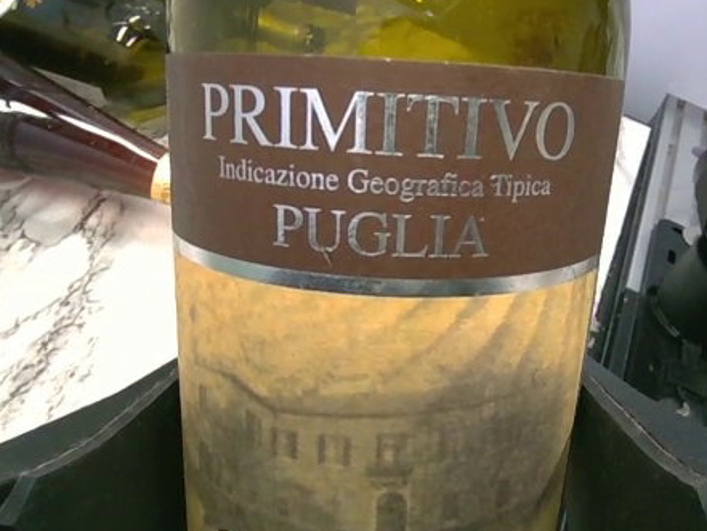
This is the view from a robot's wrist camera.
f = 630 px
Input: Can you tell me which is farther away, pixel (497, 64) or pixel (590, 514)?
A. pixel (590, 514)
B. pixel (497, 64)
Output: A. pixel (590, 514)
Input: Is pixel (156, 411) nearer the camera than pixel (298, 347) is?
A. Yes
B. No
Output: B. No
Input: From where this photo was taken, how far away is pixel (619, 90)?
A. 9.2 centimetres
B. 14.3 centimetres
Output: A. 9.2 centimetres
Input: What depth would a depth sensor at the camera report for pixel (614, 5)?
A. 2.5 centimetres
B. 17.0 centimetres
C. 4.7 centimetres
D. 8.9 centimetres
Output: D. 8.9 centimetres
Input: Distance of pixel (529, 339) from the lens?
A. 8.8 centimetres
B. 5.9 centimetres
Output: A. 8.8 centimetres
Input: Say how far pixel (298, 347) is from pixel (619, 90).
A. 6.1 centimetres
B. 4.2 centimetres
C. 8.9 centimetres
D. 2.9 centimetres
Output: A. 6.1 centimetres
